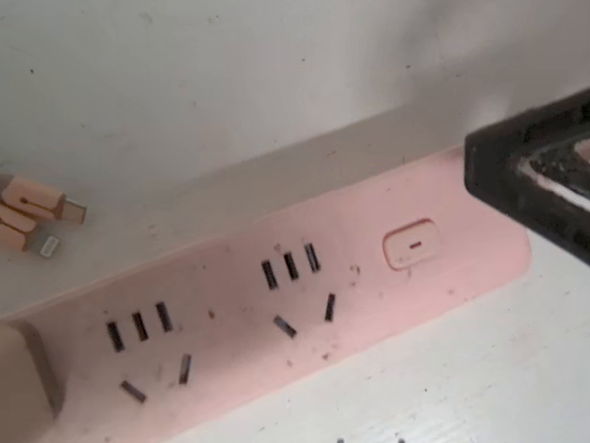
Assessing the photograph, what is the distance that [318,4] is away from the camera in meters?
0.191

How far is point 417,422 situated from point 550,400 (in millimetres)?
53

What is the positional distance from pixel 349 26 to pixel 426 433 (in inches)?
5.27

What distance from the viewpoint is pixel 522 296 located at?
0.653 ft

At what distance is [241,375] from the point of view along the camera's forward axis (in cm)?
16.1

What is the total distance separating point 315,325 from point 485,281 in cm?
5.5

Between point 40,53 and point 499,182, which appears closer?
point 499,182

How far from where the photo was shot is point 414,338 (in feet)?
0.636

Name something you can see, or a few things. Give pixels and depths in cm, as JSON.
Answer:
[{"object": "pink plastic power strip", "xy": [192, 325], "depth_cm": 15.8}]

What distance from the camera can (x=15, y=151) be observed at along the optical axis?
7.11 inches

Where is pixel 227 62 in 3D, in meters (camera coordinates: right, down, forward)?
(-0.020, -0.048, 0.188)

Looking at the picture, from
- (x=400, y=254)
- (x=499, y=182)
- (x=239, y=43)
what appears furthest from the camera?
(x=239, y=43)

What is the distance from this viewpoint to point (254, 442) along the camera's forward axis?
18.7 cm

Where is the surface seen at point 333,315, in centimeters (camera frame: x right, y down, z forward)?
(1.2, 2.6, 16.5)

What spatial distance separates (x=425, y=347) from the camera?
0.194 metres

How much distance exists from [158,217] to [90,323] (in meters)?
0.042

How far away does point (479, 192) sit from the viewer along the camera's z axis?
0.491ft

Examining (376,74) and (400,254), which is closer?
(400,254)
